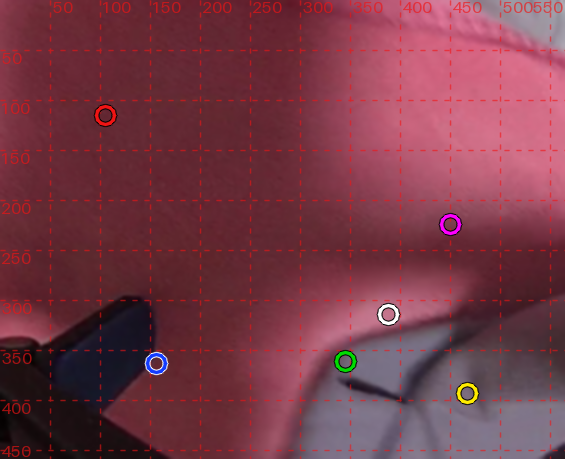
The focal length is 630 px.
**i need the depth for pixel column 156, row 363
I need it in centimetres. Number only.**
18.9

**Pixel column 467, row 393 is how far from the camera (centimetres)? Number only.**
18.8

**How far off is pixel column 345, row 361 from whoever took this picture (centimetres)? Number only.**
19.0

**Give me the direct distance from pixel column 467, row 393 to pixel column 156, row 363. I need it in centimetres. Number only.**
9.7

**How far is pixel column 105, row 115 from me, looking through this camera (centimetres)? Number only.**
16.0

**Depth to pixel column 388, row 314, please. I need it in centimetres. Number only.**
19.1

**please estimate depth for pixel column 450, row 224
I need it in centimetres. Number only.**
18.2

